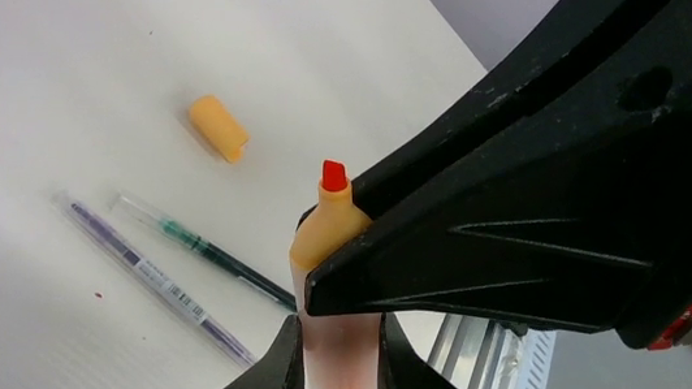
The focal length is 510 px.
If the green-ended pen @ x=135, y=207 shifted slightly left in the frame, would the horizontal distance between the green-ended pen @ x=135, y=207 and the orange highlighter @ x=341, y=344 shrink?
no
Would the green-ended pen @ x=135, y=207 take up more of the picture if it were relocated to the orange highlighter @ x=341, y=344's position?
yes
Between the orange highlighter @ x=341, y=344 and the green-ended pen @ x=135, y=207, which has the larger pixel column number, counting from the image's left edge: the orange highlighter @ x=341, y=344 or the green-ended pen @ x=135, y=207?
the orange highlighter
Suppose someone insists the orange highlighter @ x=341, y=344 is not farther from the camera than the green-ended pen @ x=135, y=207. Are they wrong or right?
right
